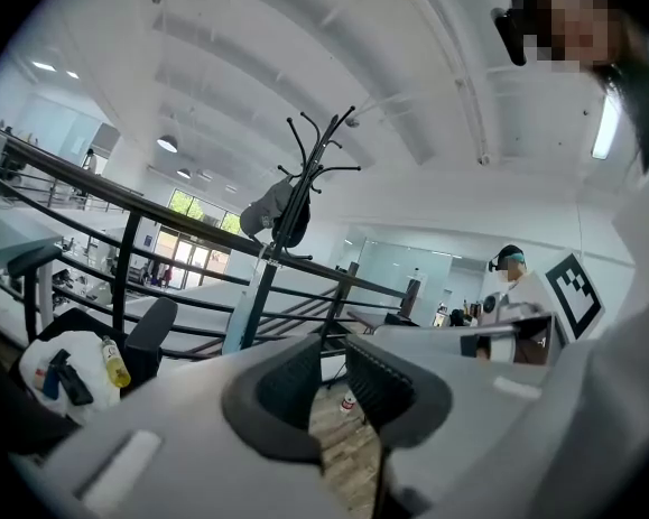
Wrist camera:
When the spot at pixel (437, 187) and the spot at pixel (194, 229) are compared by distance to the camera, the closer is the spot at pixel (194, 229).
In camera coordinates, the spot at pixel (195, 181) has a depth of 4.62 meters.
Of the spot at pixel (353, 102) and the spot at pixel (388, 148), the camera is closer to the spot at pixel (353, 102).
